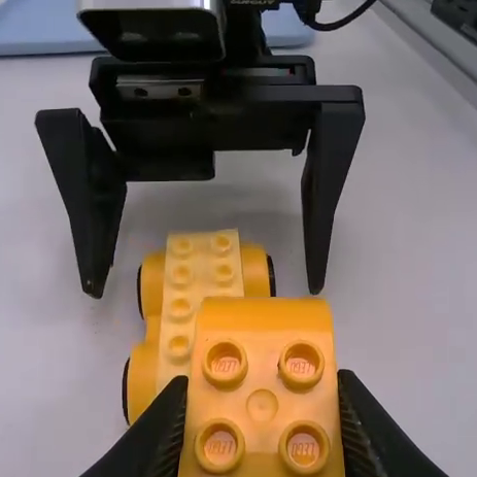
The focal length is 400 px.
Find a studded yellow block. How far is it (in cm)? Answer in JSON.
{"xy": [262, 422], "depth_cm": 7.8}
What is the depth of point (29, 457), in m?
0.15
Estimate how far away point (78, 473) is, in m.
0.15
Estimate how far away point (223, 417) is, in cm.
7.8
